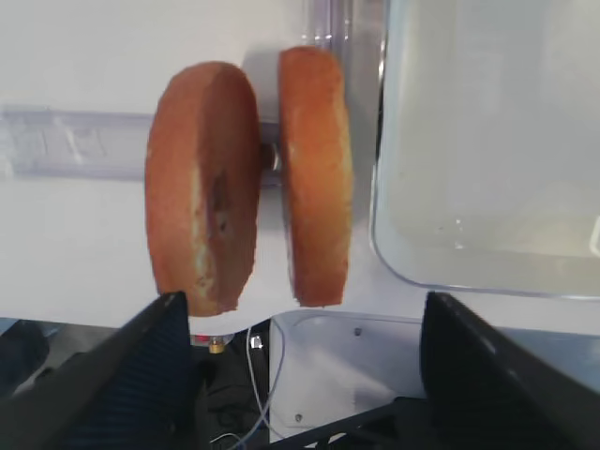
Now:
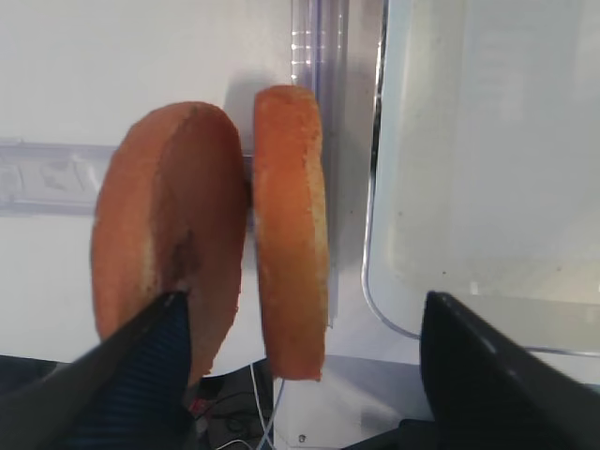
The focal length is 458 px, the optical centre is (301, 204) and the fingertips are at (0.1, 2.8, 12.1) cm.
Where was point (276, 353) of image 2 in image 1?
[305, 271]
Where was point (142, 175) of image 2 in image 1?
[189, 113]
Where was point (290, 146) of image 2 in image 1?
[317, 88]
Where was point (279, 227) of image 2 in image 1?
[311, 152]
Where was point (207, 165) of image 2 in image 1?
[234, 118]
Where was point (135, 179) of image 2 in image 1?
[183, 116]
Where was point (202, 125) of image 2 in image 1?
[229, 81]
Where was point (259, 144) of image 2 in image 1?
[288, 88]
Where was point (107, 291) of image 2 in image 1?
[160, 213]
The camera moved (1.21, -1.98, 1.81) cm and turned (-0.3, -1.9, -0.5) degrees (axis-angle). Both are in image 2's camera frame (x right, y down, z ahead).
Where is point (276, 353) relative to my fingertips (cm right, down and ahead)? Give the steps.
Match in image 1: (305, 271)
Lens distortion: small
Without the rotation = (305, 271) rotated by (0.3, 1.9, 0.5) degrees = (320, 269)
Disparity in y = 269 − 353 = -84 px
Pixels from centre = 269 − 204 = 65 px
Depth = (focal length × move down − pixels from centre × move ahead) ÷ disparity = (458 × (-1.98) − 65 × 1.81) ÷ (-84) = (-906.84 − 117.65) ÷ (-84) = -1024.49 ÷ (-84) = 12.2 cm
Right of the camera = (x − centre x) × depth ÷ focal length = (276 − 301) × 12.2 ÷ 458 = -0.7 cm
Down from the camera = (y − centre y) × depth ÷ focal length = (353 − 204) × 12.2 ÷ 458 = 4.0 cm
From the fingertips = (right, down, depth) − fingertips = (-0.7, 4.0, 12.2) − (0.1, 2.8, 12.1) = (-0.8, 1.2, 0.1) cm
Is that point where the fingertips would close? maybe
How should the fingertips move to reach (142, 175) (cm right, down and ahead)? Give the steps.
Match in image 1: (189, 113)
Lens distortion: small
Without the rotation = (189, 113) rotated by (0.3, 1.9, 0.5) degrees = (206, 110)
Disparity in y = 110 − 175 = -65 px
Pixels from centre = 110 − 204 = -94 px
Depth = (focal length × move down − pixels from centre × move ahead) ÷ disparity = (458 × (-1.98) − (-94) × 1.81) ÷ (-65) = (-906.84 − (-170.14)) ÷ (-65) = -736.7 ÷ (-65) = 11.3 cm
Right of the camera = (x − centre x) × depth ÷ focal length = (142 − 301) × 11.3 ÷ 458 = -3.9 cm
Down from the camera = (y − centre y) × depth ÷ focal length = (175 − 204) × 11.3 ÷ 458 = -0.7 cm
From the fingertips = (right, down, depth) − fingertips = (-3.9, -0.7, 11.3) − (0.1, 2.8, 12.1) = (-4.0, -3.5, -0.8) cm
Is that point where the fingertips would close? no
